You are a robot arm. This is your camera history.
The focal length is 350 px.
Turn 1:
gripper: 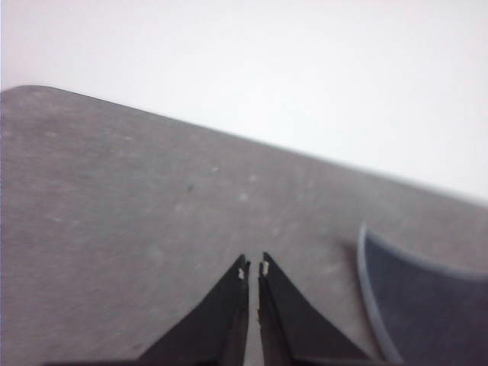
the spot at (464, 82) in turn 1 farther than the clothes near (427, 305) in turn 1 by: 0.292 meters
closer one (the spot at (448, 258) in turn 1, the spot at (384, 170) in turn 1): The spot at (448, 258) in turn 1
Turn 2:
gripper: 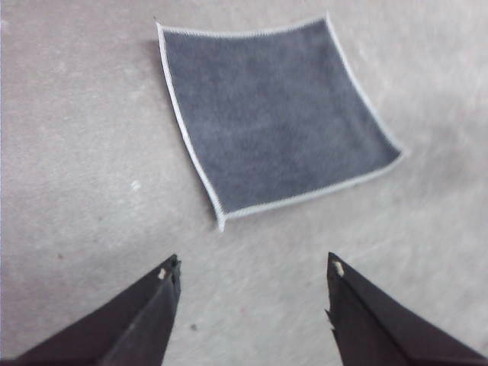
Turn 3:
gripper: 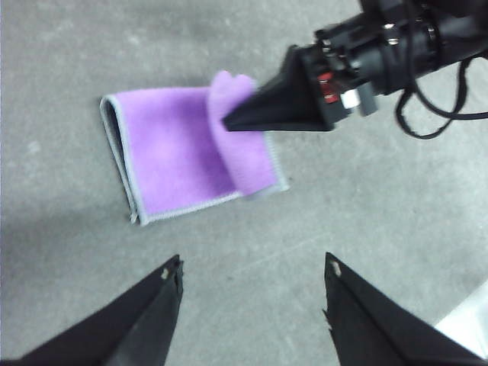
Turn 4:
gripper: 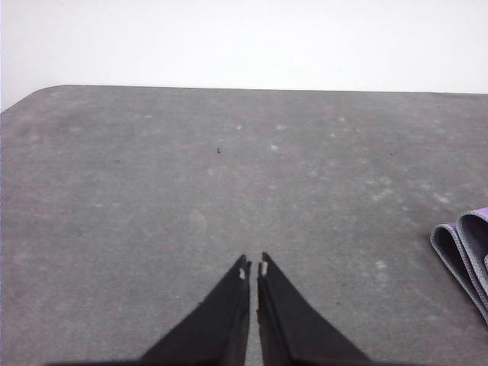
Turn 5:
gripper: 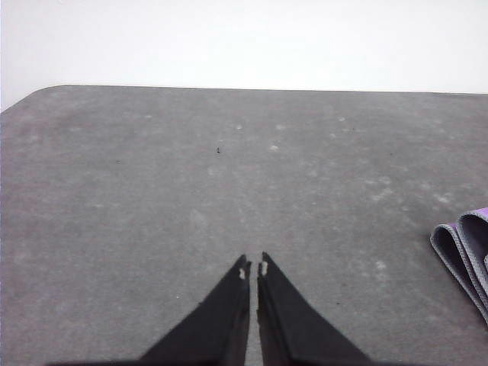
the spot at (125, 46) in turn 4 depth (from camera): 0.656 meters
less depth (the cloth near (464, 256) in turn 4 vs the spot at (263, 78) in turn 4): The cloth near (464, 256) in turn 4
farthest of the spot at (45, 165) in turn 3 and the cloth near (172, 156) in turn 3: The cloth near (172, 156) in turn 3
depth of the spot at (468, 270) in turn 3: 0.481 meters
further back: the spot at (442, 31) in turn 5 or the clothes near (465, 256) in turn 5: The spot at (442, 31) in turn 5
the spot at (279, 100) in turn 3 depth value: 0.260 meters
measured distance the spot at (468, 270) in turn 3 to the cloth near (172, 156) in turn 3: 0.433 meters
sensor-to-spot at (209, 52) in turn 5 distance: 0.666 meters
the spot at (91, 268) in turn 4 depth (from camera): 0.280 meters
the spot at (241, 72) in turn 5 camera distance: 0.686 meters
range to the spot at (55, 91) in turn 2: 0.349 meters
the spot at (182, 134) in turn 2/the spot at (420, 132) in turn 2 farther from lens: The spot at (420, 132) in turn 2
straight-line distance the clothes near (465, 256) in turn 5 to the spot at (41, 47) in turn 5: 0.752 meters
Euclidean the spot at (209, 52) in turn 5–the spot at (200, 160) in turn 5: 0.314 meters
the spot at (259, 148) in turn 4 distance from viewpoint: 0.479 meters
